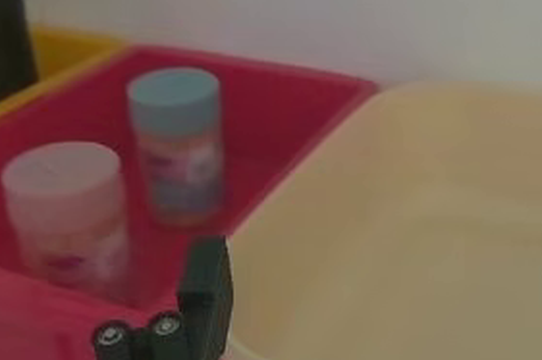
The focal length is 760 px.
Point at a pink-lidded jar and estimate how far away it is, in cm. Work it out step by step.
Location: (62, 187)
Edge pixels: (16, 229), (124, 219)
Span in the image = sqrt((124 - 16)^2 + (229 - 219)^2) = 108 px
Actual span: about 4.4 cm
Depth = focal length * actual span / span in the image = 760 * 4.4 / 108 = 31.0 cm
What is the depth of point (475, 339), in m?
0.35
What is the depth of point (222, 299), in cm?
16.1
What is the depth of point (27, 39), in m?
0.49
